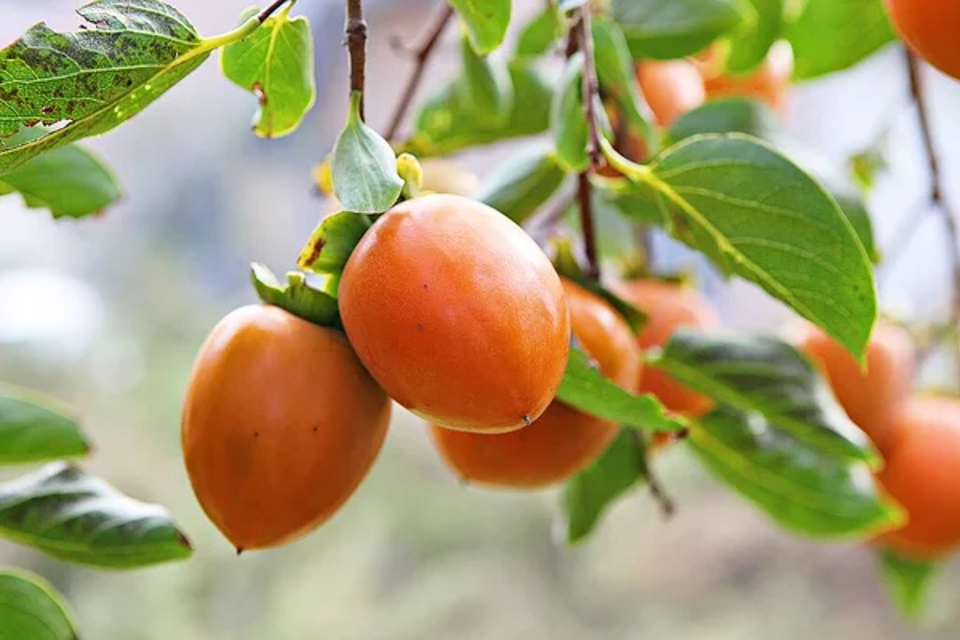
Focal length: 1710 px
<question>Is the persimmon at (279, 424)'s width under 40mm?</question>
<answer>No.</answer>
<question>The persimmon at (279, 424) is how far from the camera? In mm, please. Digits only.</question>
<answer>501</answer>
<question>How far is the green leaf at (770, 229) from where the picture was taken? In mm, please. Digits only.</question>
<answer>554</answer>
